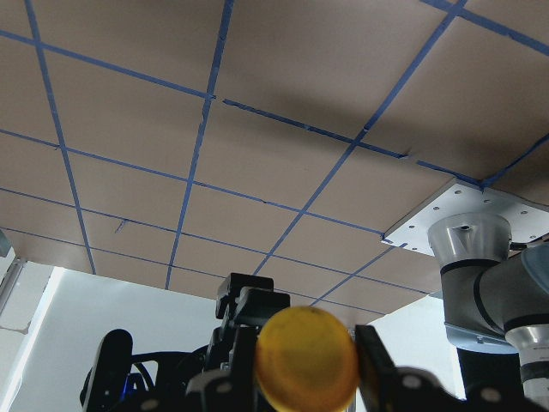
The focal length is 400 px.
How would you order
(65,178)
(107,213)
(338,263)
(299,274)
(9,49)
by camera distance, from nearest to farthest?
(9,49), (65,178), (107,213), (338,263), (299,274)

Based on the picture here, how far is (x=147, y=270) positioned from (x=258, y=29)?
3.107ft

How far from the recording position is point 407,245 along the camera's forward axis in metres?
0.89

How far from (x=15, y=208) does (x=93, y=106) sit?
1.697 ft

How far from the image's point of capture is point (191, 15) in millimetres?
478

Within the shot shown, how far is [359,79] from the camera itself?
0.53 meters

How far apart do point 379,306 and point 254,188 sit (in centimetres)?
71.5

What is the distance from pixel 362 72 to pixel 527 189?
1.271 feet

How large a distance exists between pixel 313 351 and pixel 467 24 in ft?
1.48

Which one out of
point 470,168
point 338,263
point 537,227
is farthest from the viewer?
point 338,263

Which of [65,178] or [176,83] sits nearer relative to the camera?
[176,83]

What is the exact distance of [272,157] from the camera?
69.2 cm

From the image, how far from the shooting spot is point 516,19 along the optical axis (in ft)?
1.43

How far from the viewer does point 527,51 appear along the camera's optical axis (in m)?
0.47

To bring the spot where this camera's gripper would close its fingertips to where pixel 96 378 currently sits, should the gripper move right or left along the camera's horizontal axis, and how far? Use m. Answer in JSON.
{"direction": "left", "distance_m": 0.137}

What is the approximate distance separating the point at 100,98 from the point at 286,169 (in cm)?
32.4

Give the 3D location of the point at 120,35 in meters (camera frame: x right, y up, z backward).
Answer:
(-0.201, 0.220, -0.515)

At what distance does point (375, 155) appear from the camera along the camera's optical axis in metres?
0.66

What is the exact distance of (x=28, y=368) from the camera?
1706 mm

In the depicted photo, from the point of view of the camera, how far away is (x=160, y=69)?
21.89 inches

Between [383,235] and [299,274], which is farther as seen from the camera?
[299,274]

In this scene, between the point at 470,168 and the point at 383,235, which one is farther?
the point at 383,235

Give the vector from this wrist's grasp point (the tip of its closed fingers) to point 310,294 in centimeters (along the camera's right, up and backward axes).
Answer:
(9.5, -22.2, -109.8)

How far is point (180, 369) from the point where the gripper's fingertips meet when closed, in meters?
0.15

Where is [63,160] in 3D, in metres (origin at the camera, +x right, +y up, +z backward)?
(-0.412, 0.089, -0.773)

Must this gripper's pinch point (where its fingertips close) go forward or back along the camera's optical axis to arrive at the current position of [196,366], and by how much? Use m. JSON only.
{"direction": "forward", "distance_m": 0.115}

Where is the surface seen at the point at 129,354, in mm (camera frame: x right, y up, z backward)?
(-109, -109, -295)
